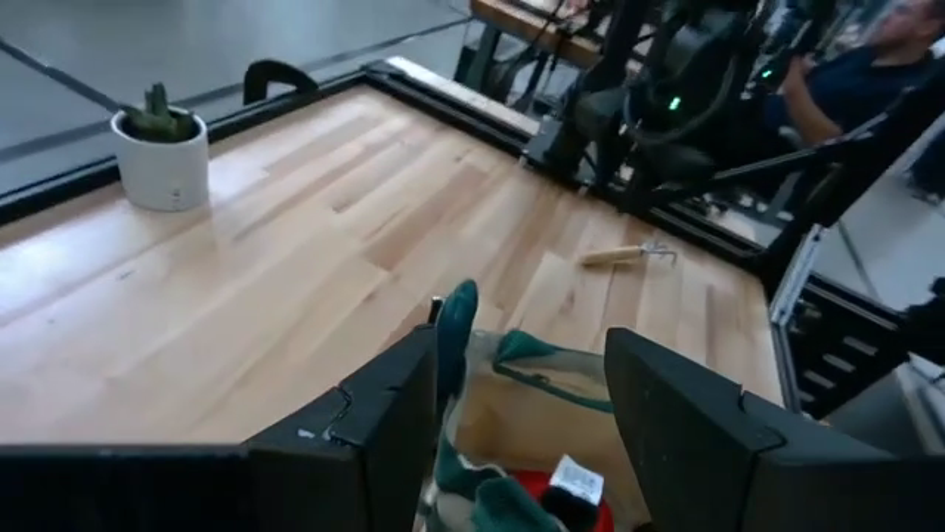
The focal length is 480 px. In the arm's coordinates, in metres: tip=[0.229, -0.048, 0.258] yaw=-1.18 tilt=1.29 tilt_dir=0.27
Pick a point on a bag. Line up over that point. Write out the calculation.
Bag: pixel (517, 399)
Going straight down, the gripper lands: below the picture
Offset right in the picture ≈ 0.081 m
Offset up in the picture ≈ 0.120 m
Picture right, in the arm's axes = (cos(yaw), sin(yaw)) = (cos(-1.18), sin(-1.18)) = (0.381, -0.925)
Picture up, in the arm's axes = (-sin(yaw), cos(yaw)) = (0.925, 0.381)
Move = offset right × picture right + offset up × picture up = 0.081 × (0.381, -0.925) + 0.120 × (0.925, 0.381) = (0.142, -0.029) m
New position = tip + move = (0.229, -0.048) + (0.142, -0.029) = (0.371, -0.077) m
Length of the move = √(0.142² + (-0.029)²) = 0.145 m
Lined up before the move (within 0.02 m)? 0.145 ≥ 0.02, so no
